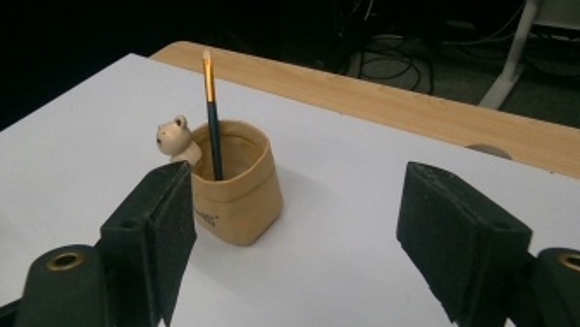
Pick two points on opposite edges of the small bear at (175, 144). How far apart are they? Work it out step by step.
Physical size ~ 2.2 cm
Edge pixels: (161, 150), (190, 138)
Size in pixels = sqrt((190 - 161)**2 + (150 - 138)**2) = 31 px
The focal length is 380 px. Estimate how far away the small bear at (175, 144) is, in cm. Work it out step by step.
Distance from the camera = focal length * physical size / size in pixels = 380 * 2.2 / 31 = 27.0 cm
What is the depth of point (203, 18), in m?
1.36
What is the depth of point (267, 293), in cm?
27.9
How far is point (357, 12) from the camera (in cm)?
178.8
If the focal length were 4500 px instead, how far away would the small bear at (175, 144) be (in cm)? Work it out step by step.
Distance from the camera = focal length * physical size / size in pixels = 4500 * 2.2 / 31 = 319.4 cm
